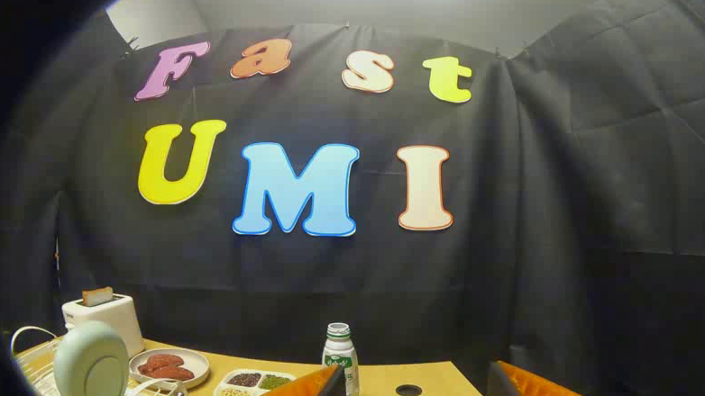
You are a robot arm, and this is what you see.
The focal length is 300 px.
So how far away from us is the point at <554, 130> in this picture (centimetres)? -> 73.8 centimeters
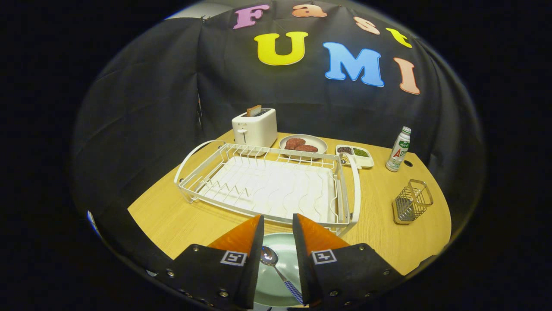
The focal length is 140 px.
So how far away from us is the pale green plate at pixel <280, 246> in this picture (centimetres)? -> 21.8 centimeters
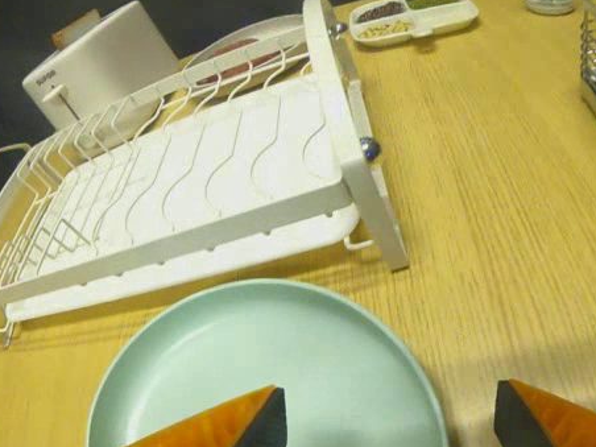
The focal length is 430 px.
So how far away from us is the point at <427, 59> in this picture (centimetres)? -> 40.4 centimeters
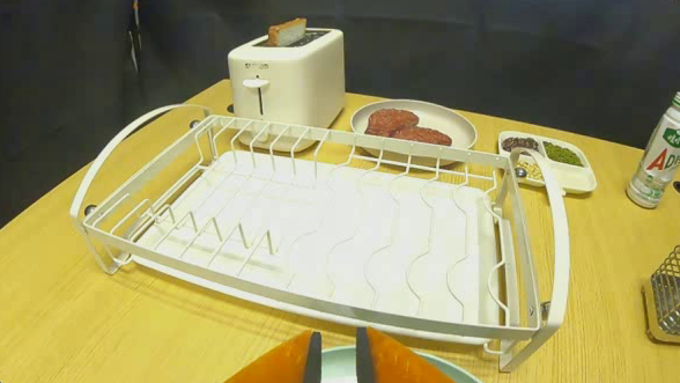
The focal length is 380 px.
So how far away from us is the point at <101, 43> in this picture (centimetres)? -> 73.4 centimeters
